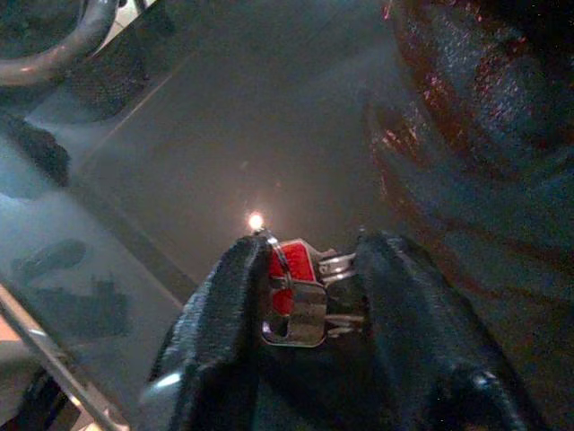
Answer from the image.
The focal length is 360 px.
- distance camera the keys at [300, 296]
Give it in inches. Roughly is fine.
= 4
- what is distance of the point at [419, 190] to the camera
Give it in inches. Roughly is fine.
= 5
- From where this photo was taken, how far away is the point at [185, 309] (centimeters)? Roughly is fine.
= 7
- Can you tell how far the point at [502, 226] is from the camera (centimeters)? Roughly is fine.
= 11
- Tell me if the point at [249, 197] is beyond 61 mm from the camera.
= yes
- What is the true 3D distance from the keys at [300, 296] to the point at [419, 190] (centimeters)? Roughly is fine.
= 5
